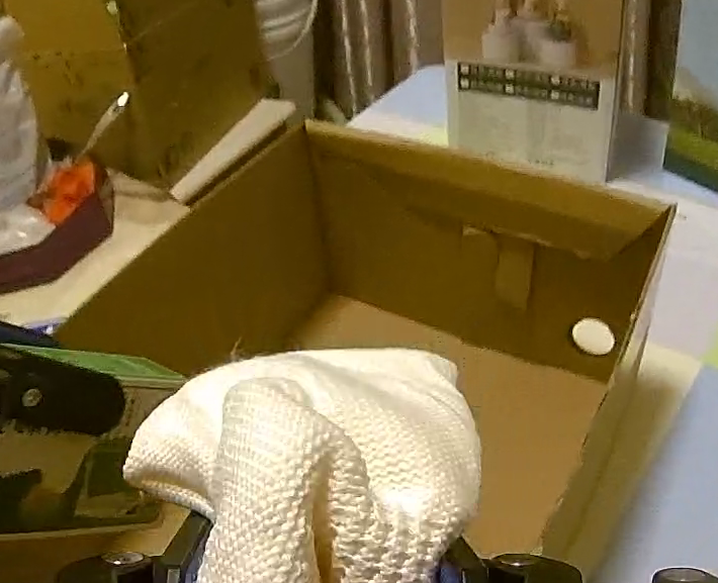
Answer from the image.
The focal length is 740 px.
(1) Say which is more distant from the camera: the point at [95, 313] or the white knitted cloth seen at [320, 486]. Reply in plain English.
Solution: Comparing the white knitted cloth seen at [320, 486] and the point at [95, 313], the more distant object is the point at [95, 313].
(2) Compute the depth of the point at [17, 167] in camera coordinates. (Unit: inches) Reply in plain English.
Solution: The point at [17, 167] appears at a camera distance of 42.3 inches.
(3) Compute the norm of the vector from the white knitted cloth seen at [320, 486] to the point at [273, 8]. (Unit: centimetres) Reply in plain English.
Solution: The segment joining the white knitted cloth seen at [320, 486] and the point at [273, 8] has a length of 147.6 centimetres.
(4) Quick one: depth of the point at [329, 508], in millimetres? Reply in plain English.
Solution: The distance between the lens and the point at [329, 508] is 107 millimetres.
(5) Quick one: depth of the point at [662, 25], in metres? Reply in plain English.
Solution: The distance from the camera to the point at [662, 25] is 1.289 metres.
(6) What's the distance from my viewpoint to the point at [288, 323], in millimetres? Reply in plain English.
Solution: Relative to the camera, the point at [288, 323] sits at a depth of 468 millimetres.
